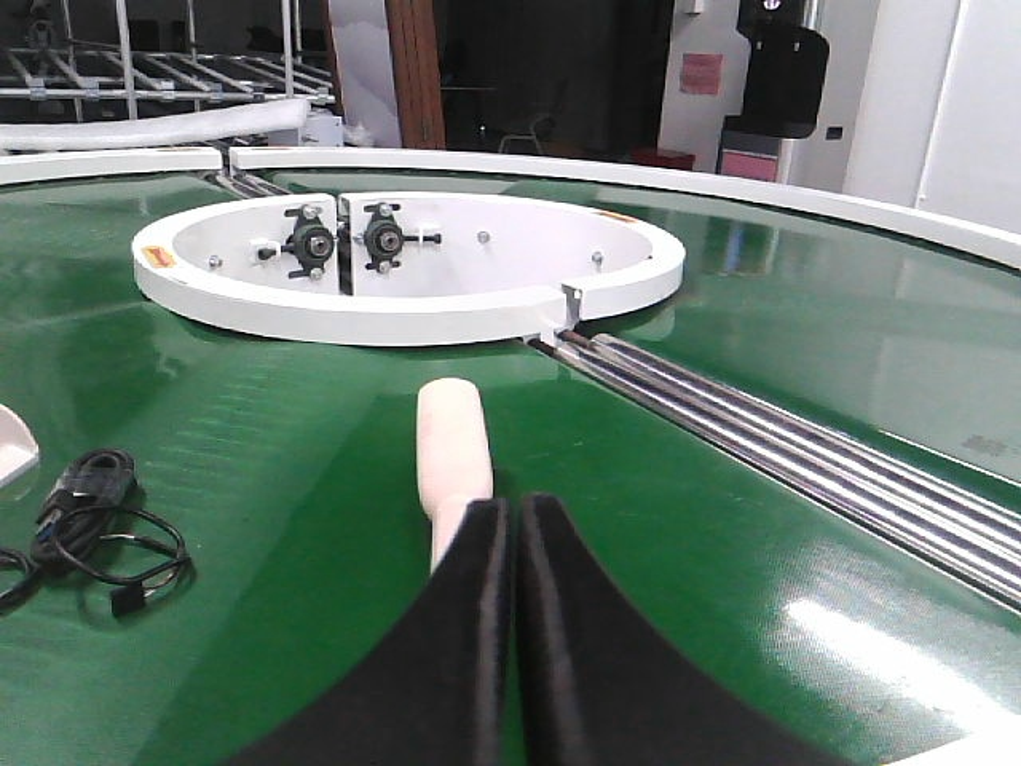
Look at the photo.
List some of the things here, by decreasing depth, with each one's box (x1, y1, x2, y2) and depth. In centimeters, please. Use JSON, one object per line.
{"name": "white plastic object", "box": [0, 99, 309, 152], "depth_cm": 199.3}
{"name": "white plastic object", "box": [132, 192, 684, 346], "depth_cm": 123.1}
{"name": "black metal valve", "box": [362, 203, 442, 273], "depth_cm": 118.7}
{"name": "black metal valve", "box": [281, 204, 337, 279], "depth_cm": 111.3}
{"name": "white plastic object", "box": [0, 405, 38, 487], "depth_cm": 50.0}
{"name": "metal rod", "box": [554, 335, 1021, 611], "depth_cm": 46.3}
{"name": "black cable bundle", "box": [0, 448, 191, 616], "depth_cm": 40.9}
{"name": "white plastic object", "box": [416, 378, 493, 570], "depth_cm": 39.0}

